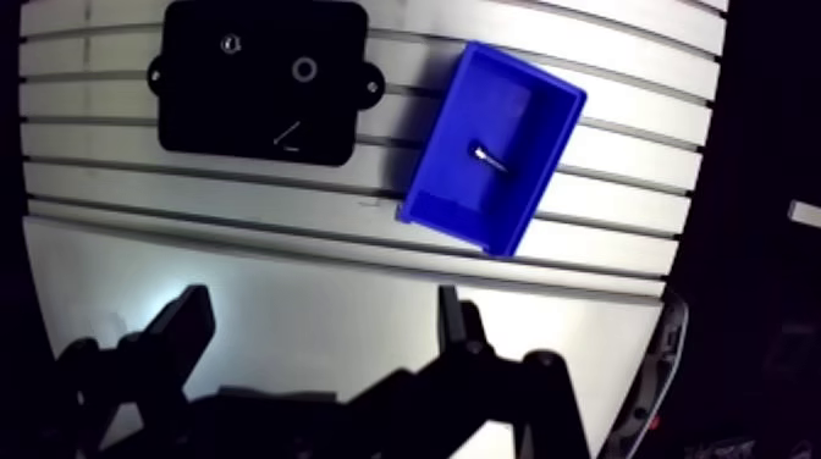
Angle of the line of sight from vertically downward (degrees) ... 18°
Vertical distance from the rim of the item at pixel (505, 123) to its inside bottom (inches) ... 3 in
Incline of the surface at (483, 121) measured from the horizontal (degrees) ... 2°
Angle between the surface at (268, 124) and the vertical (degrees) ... 89°
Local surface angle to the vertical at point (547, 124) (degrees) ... 7°
